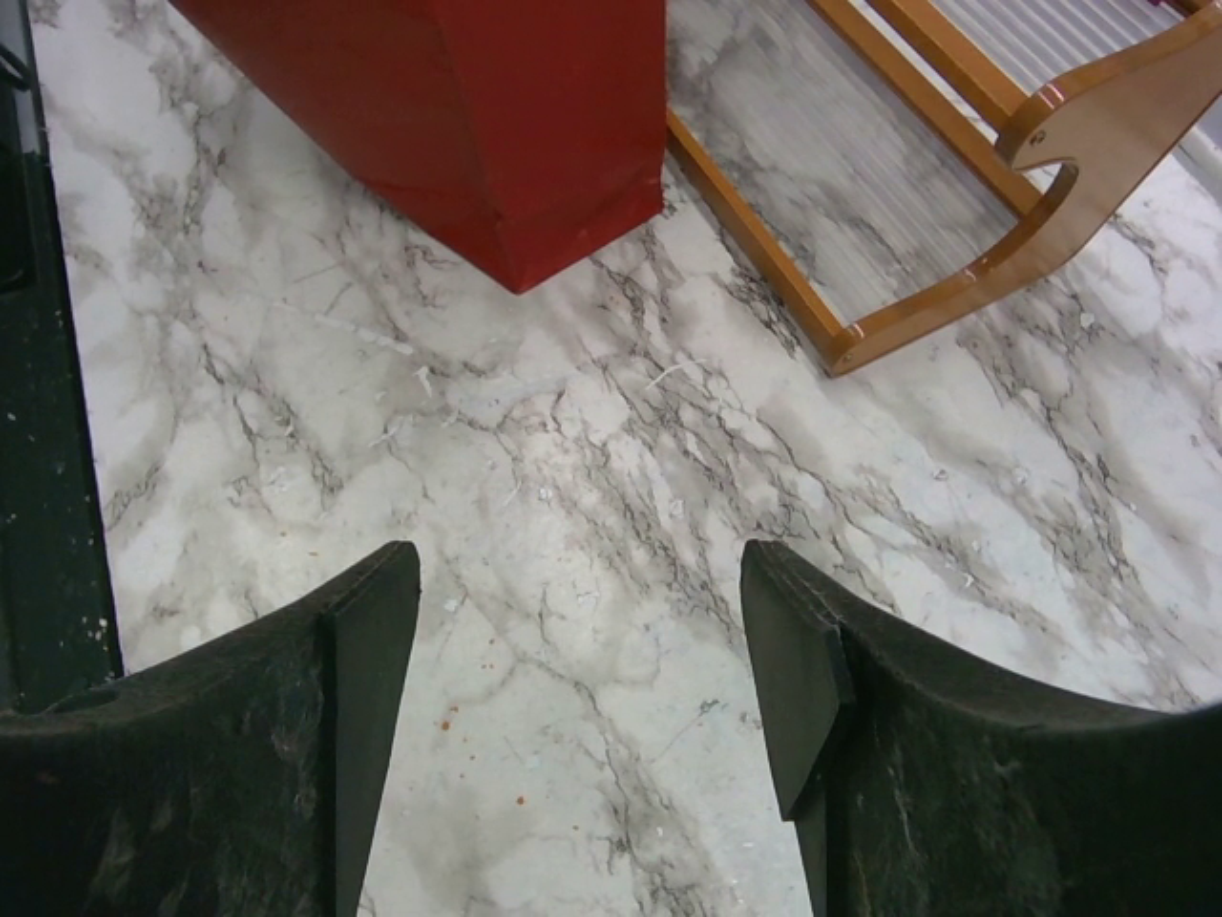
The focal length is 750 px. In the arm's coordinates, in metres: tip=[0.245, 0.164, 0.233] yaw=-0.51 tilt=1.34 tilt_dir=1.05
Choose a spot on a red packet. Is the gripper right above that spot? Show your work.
Red packet: pixel (506, 123)
Spot straight below the gripper: (575, 711)
Error right in the picture ~ -0.034 m
Error up in the picture ~ 0.250 m
Picture right, in the arm's axes = (cos(yaw), sin(yaw)) = (cos(-0.51), sin(-0.51)) = (0.873, -0.488)
Picture up, in the arm's axes = (-sin(yaw), cos(yaw)) = (0.488, 0.873)
Move = error right * picture right + error up * picture up = -0.034 * (0.873, -0.488) + 0.250 * (0.488, 0.873) = (0.092, 0.235) m
New position = tip + move = (0.245, 0.164) + (0.092, 0.235) = (0.337, 0.399) m
Length of the move = sqrt(0.092**2 + 0.235**2) = 0.252 m
Lined up (within 0.02 m)? 0.252 >= 0.02, so no
